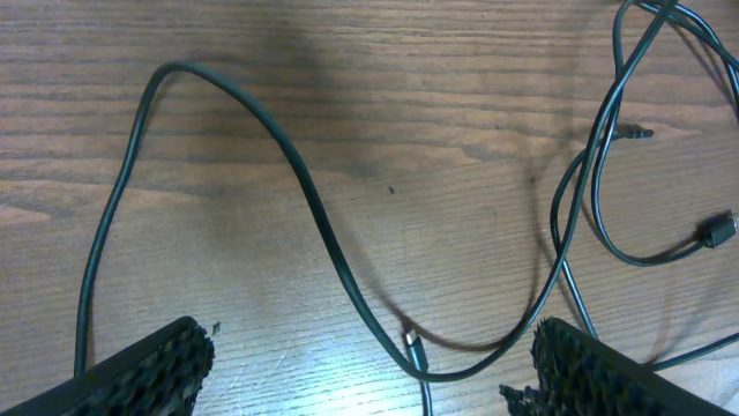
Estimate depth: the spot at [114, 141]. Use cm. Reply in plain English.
Measured from the camera, the spot at [114, 141] is 20.4 cm away.
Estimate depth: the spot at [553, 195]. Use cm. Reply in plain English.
Measured from the camera, the spot at [553, 195] is 26.2 cm away.
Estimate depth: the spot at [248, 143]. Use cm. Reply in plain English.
Measured from the camera, the spot at [248, 143] is 21.9 cm away.
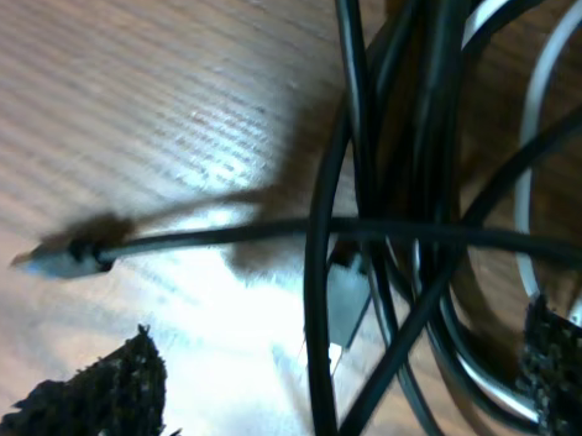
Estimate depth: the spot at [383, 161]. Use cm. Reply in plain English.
Measured from the camera, the spot at [383, 161] is 10.0 cm away.
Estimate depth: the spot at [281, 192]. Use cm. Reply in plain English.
Measured from the camera, the spot at [281, 192] is 11.1 cm away.
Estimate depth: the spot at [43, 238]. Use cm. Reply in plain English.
Measured from the camera, the spot at [43, 238] is 13.7 cm away.
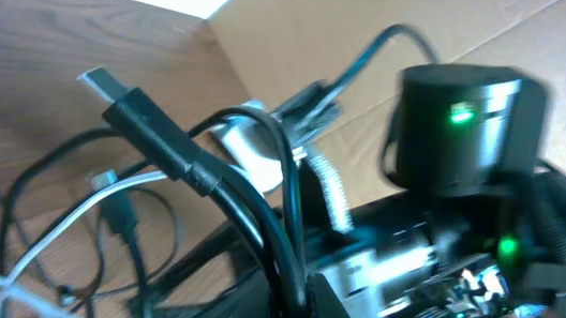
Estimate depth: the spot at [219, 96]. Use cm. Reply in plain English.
Measured from the camera, the spot at [219, 96] is 78.3 cm away.
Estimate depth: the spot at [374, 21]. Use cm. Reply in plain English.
Measured from the camera, the spot at [374, 21] is 77.5 cm away.
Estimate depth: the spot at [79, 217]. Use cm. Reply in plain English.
Measured from the camera, the spot at [79, 217] is 39.1 cm away.
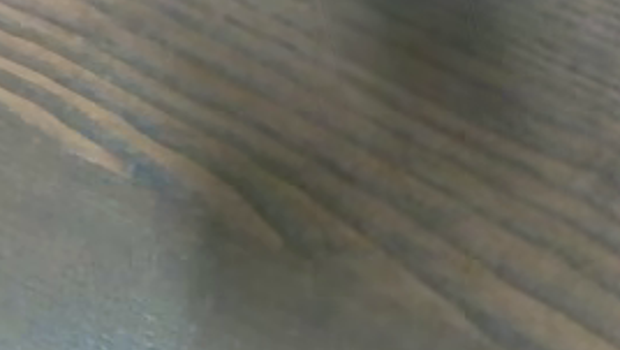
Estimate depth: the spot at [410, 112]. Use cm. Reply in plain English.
Measured from the camera, the spot at [410, 112] is 28.2 cm away.
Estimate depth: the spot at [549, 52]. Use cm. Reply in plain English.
Measured from the camera, the spot at [549, 52] is 29.5 cm away.
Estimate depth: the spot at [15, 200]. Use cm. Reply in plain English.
Measured from the camera, the spot at [15, 200] is 25.4 cm away.
